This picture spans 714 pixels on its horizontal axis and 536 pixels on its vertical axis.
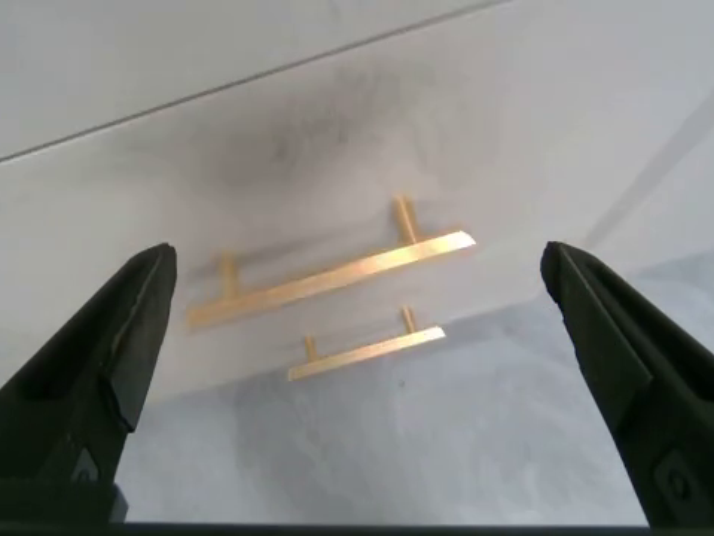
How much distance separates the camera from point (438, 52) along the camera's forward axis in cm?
16.0

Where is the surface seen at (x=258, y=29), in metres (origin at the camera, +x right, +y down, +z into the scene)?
(-0.027, -0.066, 0.131)

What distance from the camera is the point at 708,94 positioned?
0.242m

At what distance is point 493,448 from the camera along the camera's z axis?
25.04 inches

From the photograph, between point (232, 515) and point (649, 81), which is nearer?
point (649, 81)

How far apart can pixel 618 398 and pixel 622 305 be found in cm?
1.8

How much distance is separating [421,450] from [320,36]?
59.9 cm

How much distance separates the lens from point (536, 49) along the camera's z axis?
174mm

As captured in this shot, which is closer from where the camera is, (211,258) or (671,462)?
(671,462)

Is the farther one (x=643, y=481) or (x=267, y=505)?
(x=267, y=505)

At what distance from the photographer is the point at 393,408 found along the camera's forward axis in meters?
0.661

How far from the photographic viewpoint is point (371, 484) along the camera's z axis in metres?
0.642

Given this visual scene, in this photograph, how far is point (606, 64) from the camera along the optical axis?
19.4cm

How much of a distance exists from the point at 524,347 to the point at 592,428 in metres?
0.127

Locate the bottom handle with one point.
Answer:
(365, 350)

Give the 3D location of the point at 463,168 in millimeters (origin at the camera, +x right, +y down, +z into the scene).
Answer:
(51, -48, 235)

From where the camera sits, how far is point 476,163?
9.22 inches

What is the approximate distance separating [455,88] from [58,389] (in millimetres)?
159
